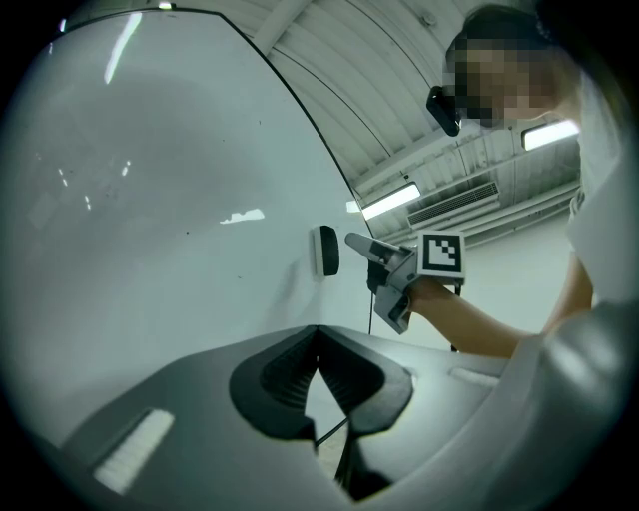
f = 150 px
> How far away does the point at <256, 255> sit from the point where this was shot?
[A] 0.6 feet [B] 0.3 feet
[A] 0.6 feet
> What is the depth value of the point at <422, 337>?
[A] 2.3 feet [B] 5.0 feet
[B] 5.0 feet
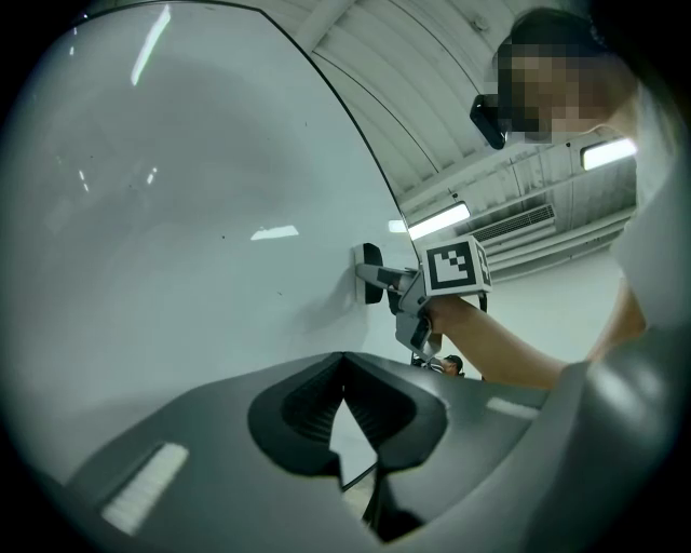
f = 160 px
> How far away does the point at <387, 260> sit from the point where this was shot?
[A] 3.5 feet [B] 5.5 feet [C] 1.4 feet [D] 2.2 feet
[C] 1.4 feet
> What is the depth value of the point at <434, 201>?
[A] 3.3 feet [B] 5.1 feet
[B] 5.1 feet
